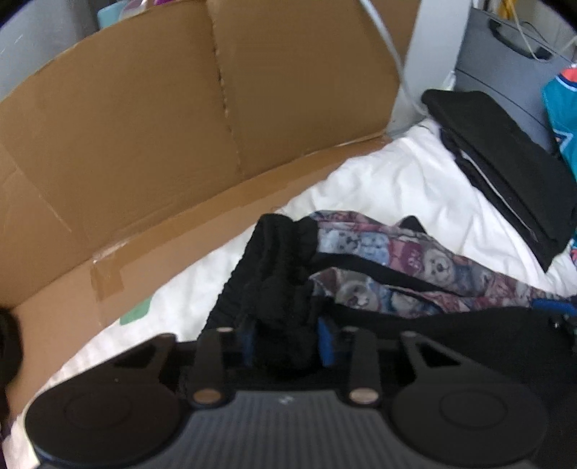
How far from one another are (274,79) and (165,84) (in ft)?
0.334

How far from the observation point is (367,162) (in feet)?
0.873

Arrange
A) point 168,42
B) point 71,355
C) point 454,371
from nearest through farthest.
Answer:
point 454,371 < point 168,42 < point 71,355

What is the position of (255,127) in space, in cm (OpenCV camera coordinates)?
(-3.2, -13.1, 25.5)

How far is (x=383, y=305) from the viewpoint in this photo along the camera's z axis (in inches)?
6.82

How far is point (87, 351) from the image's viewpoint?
7.54 inches

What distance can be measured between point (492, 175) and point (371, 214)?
18.5 cm

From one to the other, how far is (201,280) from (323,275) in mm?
110

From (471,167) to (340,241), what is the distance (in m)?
0.228

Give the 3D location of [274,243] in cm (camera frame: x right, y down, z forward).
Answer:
(-0.8, -0.7, 18.6)

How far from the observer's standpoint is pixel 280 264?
0.584 feet

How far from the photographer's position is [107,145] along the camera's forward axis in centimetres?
18.8

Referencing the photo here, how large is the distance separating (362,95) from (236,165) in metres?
0.175

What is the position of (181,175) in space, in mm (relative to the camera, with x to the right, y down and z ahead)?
(-110, -83, 258)

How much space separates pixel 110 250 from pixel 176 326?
15.0cm

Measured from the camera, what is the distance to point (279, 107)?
24.5 cm

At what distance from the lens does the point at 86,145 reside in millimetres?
175

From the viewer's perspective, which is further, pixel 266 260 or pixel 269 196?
pixel 269 196

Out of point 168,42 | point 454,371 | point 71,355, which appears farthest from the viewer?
point 71,355

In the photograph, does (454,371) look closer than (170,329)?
Yes

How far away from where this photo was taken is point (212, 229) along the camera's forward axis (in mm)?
280

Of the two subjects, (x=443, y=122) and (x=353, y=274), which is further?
(x=443, y=122)

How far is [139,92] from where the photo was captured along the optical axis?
0.550 feet
